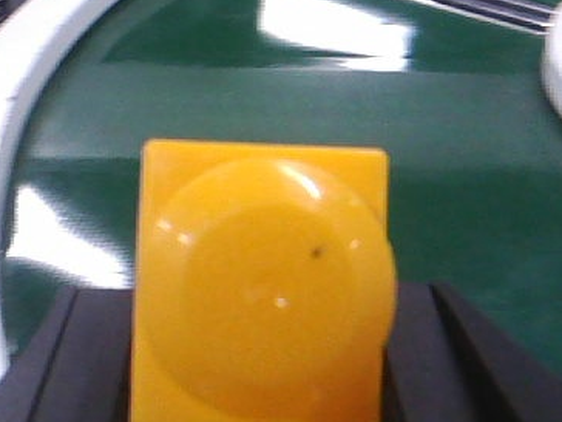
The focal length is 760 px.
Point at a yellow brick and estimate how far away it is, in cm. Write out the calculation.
Location: (263, 317)
Edges: (133, 335), (384, 347)
Apparent span = √((384 - 133)² + (347 - 335)²) = 251 px
Actual span ≈ 3.2 cm
Depth = focal length × actual span / apparent span = 760 × 3.2 / 251 = 9.7 cm
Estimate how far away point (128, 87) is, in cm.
77.4
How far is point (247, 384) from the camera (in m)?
0.093
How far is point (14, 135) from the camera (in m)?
0.659
